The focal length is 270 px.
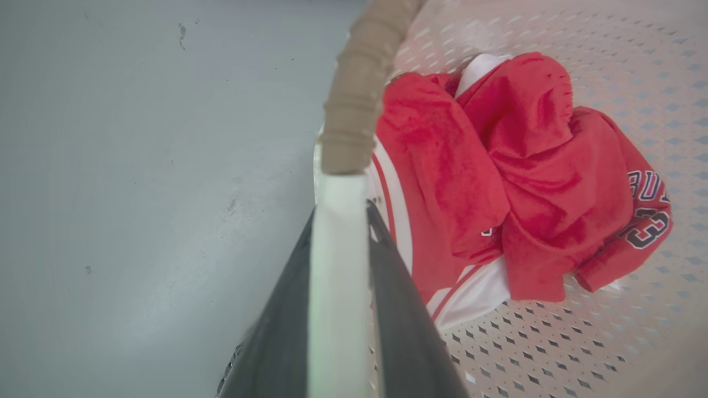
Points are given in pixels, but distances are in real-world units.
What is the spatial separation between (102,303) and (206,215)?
193mm

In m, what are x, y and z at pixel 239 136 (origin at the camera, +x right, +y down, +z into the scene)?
(-0.172, -0.083, 0.408)

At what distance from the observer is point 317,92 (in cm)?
42.6

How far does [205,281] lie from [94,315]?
0.531 feet

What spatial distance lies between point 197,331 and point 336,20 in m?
0.526

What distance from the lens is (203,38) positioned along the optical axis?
39.8cm

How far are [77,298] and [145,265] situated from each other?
0.349 ft

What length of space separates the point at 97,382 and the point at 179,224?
26.3cm

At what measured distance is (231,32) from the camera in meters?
0.405

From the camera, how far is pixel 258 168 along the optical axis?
41.3 centimetres

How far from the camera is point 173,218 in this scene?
1.284ft

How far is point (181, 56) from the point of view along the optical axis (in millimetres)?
391

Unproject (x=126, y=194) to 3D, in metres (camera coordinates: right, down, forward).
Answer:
(-0.327, 0.004, 0.380)

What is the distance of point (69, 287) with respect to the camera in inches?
14.41

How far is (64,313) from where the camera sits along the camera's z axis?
1.193 ft

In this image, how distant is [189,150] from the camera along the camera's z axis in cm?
39.5

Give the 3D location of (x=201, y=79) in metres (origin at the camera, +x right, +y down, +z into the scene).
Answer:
(-0.226, -0.167, 0.397)

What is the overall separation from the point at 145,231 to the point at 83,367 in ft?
0.721
